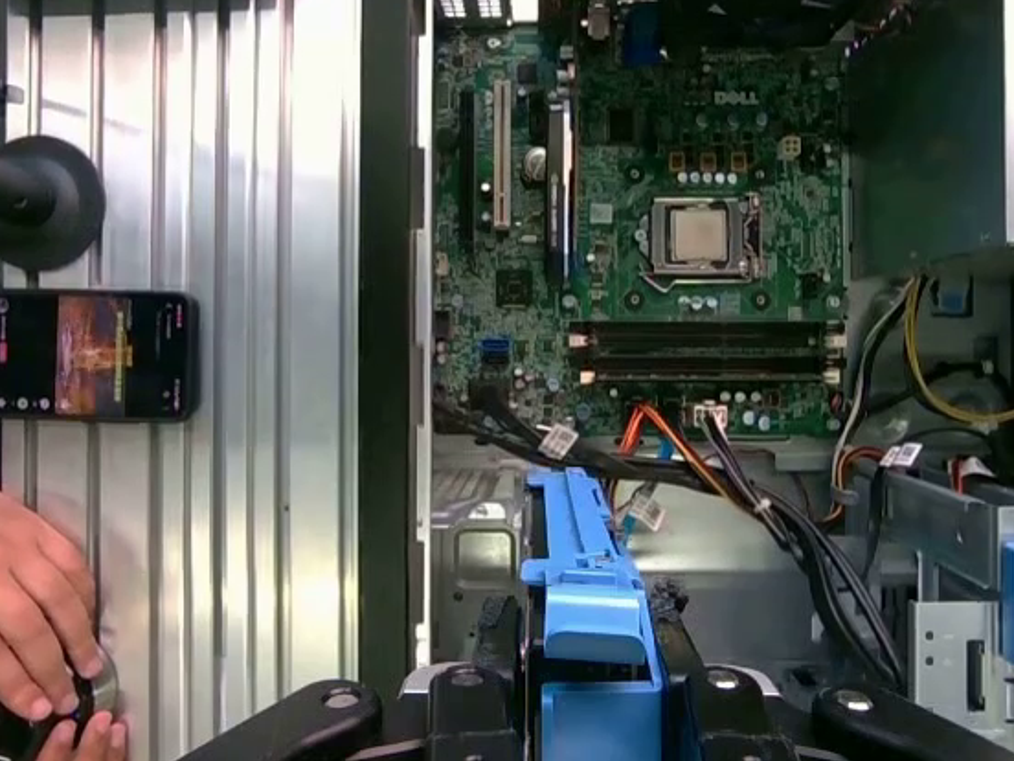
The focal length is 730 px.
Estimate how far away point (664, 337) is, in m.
0.424
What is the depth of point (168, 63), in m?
0.452
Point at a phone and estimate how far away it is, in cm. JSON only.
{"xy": [35, 353], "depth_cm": 43.8}
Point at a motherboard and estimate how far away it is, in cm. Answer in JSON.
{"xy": [640, 215], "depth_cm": 43.1}
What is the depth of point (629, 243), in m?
0.431
